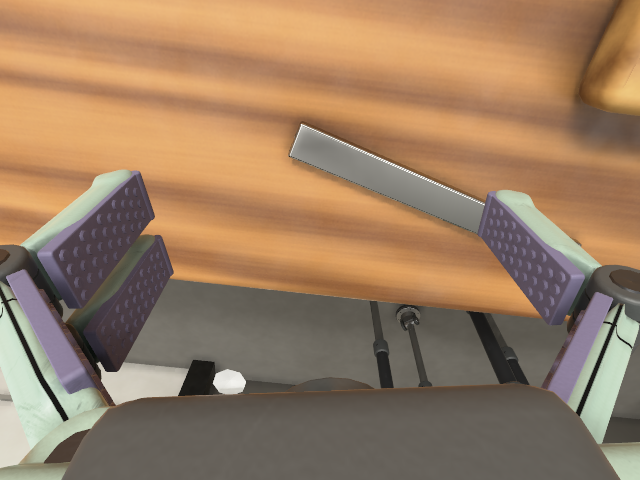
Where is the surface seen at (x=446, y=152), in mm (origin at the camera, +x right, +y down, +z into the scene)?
(83, -57, 232)

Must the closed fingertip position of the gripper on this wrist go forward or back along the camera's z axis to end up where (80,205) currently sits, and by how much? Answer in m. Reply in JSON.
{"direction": "back", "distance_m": 0.035}

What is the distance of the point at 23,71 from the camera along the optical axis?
21.5 centimetres

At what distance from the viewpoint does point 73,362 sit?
0.056m

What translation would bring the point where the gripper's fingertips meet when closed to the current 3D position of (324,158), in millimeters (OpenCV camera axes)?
(3, -45, 97)

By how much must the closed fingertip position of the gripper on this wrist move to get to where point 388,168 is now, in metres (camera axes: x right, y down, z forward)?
(0.044, -0.039, 0.099)

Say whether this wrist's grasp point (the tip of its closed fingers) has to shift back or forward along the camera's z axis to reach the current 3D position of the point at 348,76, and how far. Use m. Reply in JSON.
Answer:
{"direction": "forward", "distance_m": 0.078}

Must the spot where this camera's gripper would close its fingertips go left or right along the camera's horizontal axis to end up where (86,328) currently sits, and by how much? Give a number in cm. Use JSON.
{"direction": "left", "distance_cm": 6.3}

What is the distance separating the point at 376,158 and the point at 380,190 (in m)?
0.023

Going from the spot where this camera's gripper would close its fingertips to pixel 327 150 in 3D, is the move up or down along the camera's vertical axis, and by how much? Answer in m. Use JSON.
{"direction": "up", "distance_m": 0.049}

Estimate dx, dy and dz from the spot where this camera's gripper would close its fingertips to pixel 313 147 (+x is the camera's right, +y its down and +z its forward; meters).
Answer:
(-0.004, -0.051, 0.093)

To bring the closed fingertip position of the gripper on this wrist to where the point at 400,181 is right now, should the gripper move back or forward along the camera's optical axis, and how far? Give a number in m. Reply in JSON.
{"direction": "forward", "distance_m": 0.103}

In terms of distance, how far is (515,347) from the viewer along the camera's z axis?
1528mm

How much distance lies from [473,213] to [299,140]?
5.08 inches

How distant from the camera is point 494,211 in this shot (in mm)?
123

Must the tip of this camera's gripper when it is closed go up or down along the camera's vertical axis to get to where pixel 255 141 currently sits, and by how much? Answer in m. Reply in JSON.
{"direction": "up", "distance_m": 0.057}

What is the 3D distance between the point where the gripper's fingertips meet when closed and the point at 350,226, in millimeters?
134

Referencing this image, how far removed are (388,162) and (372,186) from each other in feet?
0.062

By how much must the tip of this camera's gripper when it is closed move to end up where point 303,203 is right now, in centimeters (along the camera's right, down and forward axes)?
(-1.2, -1.8, 12.3)

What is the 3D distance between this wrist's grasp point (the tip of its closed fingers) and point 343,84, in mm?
118
